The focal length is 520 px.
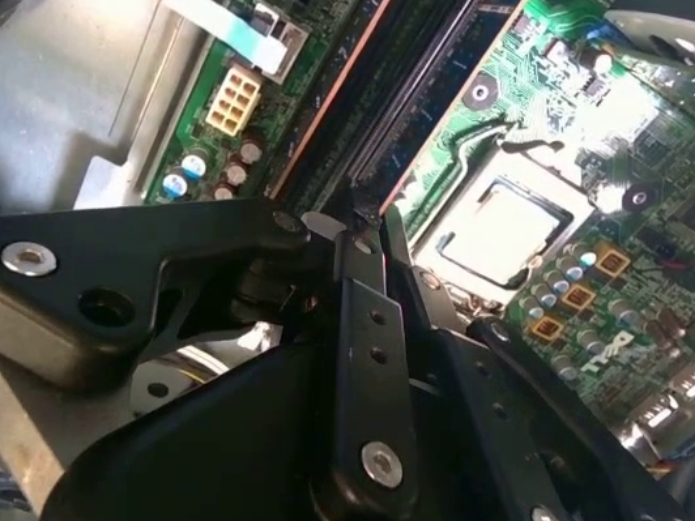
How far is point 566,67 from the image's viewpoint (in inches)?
6.39

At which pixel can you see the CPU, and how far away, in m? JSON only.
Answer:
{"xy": [503, 223], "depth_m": 0.187}

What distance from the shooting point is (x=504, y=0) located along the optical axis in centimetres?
13.6

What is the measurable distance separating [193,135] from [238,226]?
3.20 inches

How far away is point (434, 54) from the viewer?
0.148 m

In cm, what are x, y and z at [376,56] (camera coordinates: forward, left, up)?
(15.3, -0.9, 6.1)

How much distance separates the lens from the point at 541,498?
0.069m

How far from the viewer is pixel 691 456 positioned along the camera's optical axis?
0.642ft

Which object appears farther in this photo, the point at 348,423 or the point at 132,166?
the point at 132,166

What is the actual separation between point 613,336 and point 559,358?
0.081 feet

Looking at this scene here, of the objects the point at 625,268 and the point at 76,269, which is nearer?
the point at 76,269

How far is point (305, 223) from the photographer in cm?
12.0

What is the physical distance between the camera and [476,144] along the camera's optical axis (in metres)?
0.175

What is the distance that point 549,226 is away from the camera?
0.188 m

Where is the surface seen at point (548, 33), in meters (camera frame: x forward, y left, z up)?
(0.157, -0.062, 0.070)

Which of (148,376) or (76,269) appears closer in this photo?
(76,269)

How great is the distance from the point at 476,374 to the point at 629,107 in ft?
0.424

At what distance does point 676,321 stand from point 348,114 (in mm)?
169
